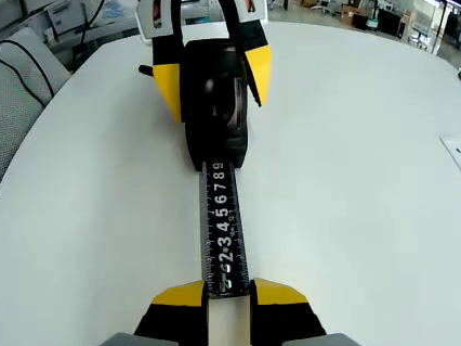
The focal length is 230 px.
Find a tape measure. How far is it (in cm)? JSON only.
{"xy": [223, 253], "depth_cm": 12.3}
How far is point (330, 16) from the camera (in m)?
3.515
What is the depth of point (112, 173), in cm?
18.4
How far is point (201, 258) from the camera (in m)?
0.131
